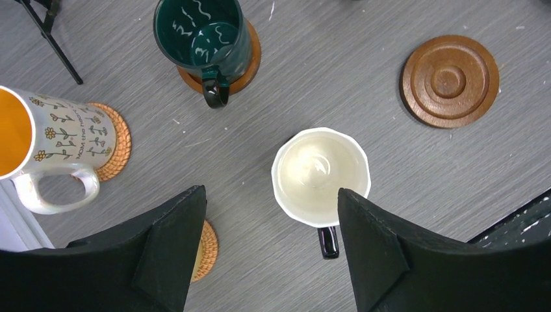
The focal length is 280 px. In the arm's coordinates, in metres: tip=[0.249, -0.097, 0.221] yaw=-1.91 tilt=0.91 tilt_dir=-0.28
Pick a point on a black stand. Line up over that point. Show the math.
Black stand: at (45, 25)
Spot straight below the gripper: (281, 182)
Offset right in the picture ~ -0.304 m
Offset up in the picture ~ 0.193 m
Picture right, in the arm's axes = (cos(yaw), sin(yaw)) = (cos(-1.91), sin(-1.91)) = (-0.333, -0.943)
Picture up, in the arm's axes = (-sin(yaw), cos(yaw)) = (0.943, -0.333)
Move = offset right * picture right + offset up * picture up = -0.304 * (-0.333, -0.943) + 0.193 * (0.943, -0.333) = (0.283, 0.222) m
Target = tip + move = (0.249, -0.097) + (0.283, 0.222) = (0.532, 0.125) m
Distance to move = sqrt(0.283**2 + 0.222**2) = 0.360 m
Already lined up (within 0.02 m)? 0.360 >= 0.02, so no
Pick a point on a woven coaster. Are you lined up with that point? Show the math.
Woven coaster: at (209, 240)
Spot straight below the gripper: (281, 182)
Offset right in the picture ~ -0.100 m
Offset up in the picture ~ -0.081 m
Picture right, in the arm's axes = (cos(yaw), sin(yaw)) = (cos(-1.91), sin(-1.91)) = (-0.333, -0.943)
Picture up, in the arm's axes = (-sin(yaw), cos(yaw)) = (0.943, -0.333)
Move = offset right * picture right + offset up * picture up = -0.100 * (-0.333, -0.943) + (-0.081) * (0.943, -0.333) = (-0.043, 0.121) m
Target = tip + move = (0.249, -0.097) + (-0.043, 0.121) = (0.206, 0.024) m
Distance to move = sqrt((-0.043)**2 + 0.121**2) = 0.128 m
Lined up (within 0.02 m)? 0.128 >= 0.02, so no
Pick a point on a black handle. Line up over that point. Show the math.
Black handle: at (326, 232)
Spot straight below the gripper: (281, 182)
Offset right in the picture ~ 0.039 m
Offset up in the picture ~ -0.045 m
Picture right, in the arm's axes = (cos(yaw), sin(yaw)) = (cos(-1.91), sin(-1.91)) = (-0.333, -0.943)
Picture up, in the arm's axes = (-sin(yaw), cos(yaw)) = (0.943, -0.333)
Move = offset right * picture right + offset up * picture up = 0.039 * (-0.333, -0.943) + (-0.045) * (0.943, -0.333) = (-0.055, -0.022) m
Target = tip + move = (0.249, -0.097) + (-0.055, -0.022) = (0.194, -0.119) m
Distance to move = sqrt((-0.055)**2 + (-0.022)**2) = 0.059 m
Already lined up (within 0.02 m)? 0.059 >= 0.02, so no
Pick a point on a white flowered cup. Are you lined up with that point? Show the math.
White flowered cup: at (58, 136)
Spot straight below the gripper: (281, 182)
Offset right in the picture ~ -0.220 m
Offset up in the picture ~ 0.043 m
Picture right, in the arm's axes = (cos(yaw), sin(yaw)) = (cos(-1.91), sin(-1.91)) = (-0.333, -0.943)
Picture up, in the arm's axes = (-sin(yaw), cos(yaw)) = (0.943, -0.333)
Move = offset right * picture right + offset up * picture up = -0.220 * (-0.333, -0.943) + 0.043 * (0.943, -0.333) = (0.114, 0.193) m
Target = tip + move = (0.249, -0.097) + (0.114, 0.193) = (0.363, 0.096) m
Distance to move = sqrt(0.114**2 + 0.193**2) = 0.224 m
Lined up (within 0.02 m)? 0.224 >= 0.02, so no
